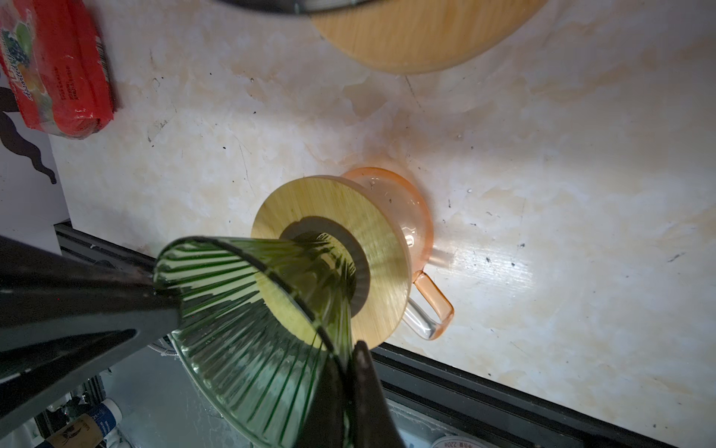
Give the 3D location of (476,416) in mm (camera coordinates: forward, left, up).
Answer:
(237, -121, -179)

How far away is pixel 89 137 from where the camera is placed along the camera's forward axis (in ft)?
1.220

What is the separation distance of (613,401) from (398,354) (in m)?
0.163

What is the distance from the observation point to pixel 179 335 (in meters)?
0.118

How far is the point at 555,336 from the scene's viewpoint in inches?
7.71

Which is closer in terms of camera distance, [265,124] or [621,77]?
[621,77]

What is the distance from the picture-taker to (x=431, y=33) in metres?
0.077

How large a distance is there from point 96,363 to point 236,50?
0.248m

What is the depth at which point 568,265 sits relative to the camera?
0.181 m

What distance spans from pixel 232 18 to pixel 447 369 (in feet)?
1.219

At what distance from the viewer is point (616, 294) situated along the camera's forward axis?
175 mm

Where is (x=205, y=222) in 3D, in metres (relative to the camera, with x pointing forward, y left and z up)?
(0.319, 0.180, -0.011)

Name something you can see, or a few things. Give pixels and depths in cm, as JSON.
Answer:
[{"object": "black rail", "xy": [503, 396], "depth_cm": 22.2}]

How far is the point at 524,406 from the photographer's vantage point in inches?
8.59

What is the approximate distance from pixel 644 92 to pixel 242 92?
0.302 metres

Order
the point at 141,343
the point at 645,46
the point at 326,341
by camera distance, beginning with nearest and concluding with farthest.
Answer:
the point at 326,341
the point at 141,343
the point at 645,46

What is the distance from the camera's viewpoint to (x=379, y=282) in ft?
0.425

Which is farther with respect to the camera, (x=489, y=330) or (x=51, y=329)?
(x=489, y=330)
